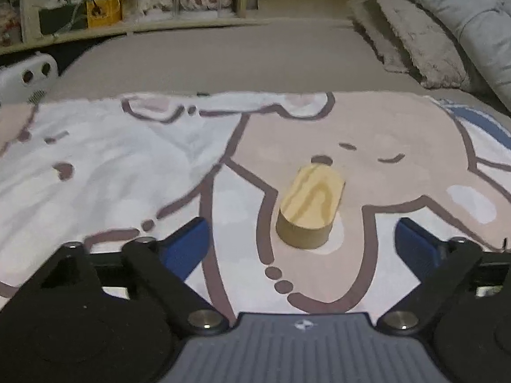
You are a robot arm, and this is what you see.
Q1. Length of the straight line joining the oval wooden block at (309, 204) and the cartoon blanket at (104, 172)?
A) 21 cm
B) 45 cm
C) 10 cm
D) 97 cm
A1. A

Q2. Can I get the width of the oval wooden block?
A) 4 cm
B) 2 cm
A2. A

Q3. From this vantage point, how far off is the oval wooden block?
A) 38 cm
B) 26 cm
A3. B

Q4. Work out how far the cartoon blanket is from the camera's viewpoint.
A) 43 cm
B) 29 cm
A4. B

